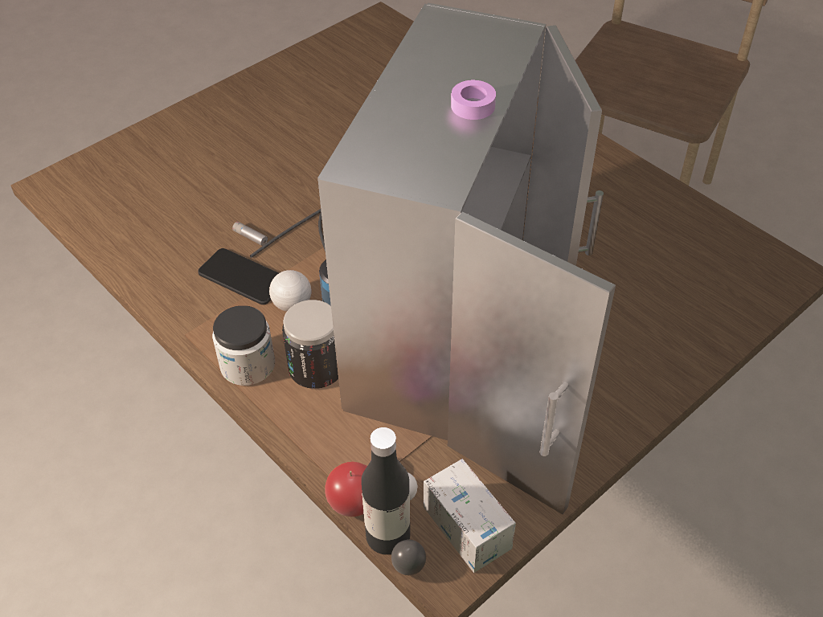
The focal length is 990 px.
(1) The battery at [250, 233] and pixel [272, 271]: distance, in feet? Answer in a sentence.
Solution: In the real scene, the battery at [250, 233] and pixel [272, 271] are separated by 0.3 ft, point to point.
(2) Depth of pixel [698, 250] from the viewer, in feet? Answer in a sentence.
Solution: From the lens, pixel [698, 250] is about 5.5 ft away.
(3) The battery at [250, 233] closer than the ball at [408, 557]? Answer yes or no.
Solution: no
